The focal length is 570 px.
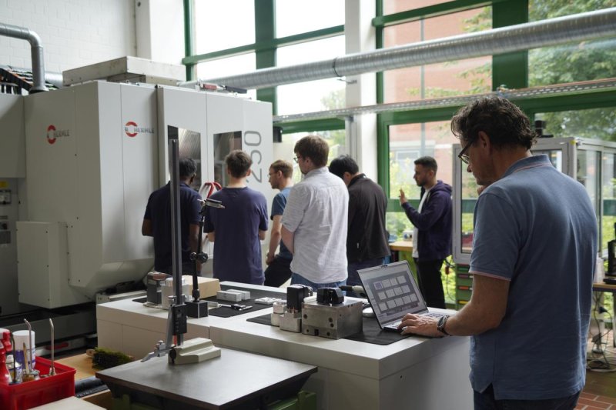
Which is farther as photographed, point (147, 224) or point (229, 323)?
point (147, 224)

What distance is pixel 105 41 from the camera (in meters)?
7.29

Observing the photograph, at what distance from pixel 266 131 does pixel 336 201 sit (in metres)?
1.44

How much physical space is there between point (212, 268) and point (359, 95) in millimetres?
2939

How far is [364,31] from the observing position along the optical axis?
5844 mm

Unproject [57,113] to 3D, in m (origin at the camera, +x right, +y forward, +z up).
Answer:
(-1.50, 3.42, 0.55)

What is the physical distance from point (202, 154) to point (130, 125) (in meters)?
0.53

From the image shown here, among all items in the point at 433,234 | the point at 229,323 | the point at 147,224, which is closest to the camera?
the point at 229,323

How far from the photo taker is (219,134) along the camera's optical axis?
3.83 metres

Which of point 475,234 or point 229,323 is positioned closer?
point 475,234

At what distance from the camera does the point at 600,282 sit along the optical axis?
3.65 meters

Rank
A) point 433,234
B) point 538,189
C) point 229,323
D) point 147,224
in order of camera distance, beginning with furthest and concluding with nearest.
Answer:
point 433,234 → point 147,224 → point 229,323 → point 538,189

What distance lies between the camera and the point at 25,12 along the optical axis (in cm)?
645

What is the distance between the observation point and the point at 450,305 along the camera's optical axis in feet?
18.0

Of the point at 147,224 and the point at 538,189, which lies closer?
the point at 538,189

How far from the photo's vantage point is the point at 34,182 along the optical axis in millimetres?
3627

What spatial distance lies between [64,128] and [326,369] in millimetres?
2454

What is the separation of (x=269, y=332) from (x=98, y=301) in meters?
1.99

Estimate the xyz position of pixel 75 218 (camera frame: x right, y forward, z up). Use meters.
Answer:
(-1.38, 3.37, -0.08)

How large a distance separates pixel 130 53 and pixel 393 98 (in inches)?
149

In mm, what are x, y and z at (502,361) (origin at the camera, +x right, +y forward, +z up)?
(486, 1425, -392)

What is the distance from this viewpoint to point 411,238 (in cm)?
559

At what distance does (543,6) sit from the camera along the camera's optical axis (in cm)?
494
